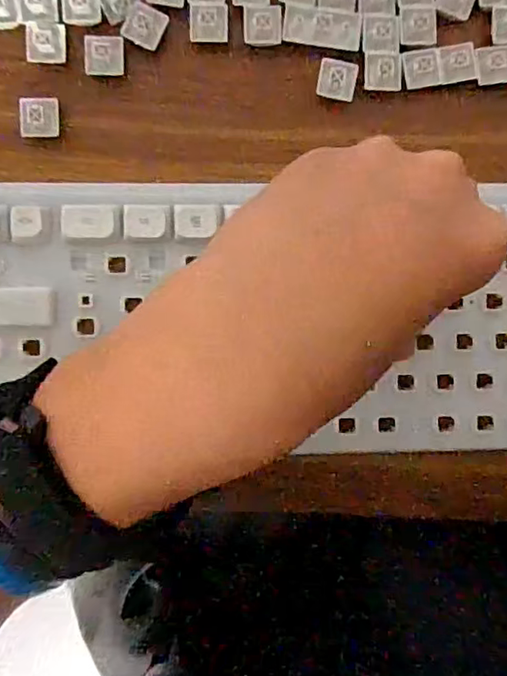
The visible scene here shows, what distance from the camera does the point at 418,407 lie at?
271 millimetres

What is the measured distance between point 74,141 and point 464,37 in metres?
0.19

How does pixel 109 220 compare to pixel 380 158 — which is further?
pixel 109 220

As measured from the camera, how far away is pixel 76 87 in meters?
0.27

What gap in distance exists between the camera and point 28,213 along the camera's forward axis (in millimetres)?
262

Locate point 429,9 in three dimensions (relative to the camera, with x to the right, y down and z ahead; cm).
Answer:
(8.4, -15.6, 26.3)

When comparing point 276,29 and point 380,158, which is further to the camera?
point 276,29

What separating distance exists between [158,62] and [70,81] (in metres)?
0.04

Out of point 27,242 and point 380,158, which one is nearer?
point 380,158

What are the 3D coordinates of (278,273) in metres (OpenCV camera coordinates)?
(0.007, -0.019, 0.166)

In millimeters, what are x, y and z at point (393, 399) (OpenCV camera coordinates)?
(67, 29, 271)

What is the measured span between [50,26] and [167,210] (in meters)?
0.10

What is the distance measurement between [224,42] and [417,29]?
92mm

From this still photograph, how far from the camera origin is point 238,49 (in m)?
0.27

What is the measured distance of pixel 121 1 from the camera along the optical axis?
0.26m

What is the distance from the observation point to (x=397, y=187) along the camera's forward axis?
167 millimetres

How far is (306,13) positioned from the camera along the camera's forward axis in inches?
10.32

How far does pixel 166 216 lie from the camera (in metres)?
0.26

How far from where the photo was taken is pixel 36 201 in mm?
262

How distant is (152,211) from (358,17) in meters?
0.13

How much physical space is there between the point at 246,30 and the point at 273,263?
157 millimetres
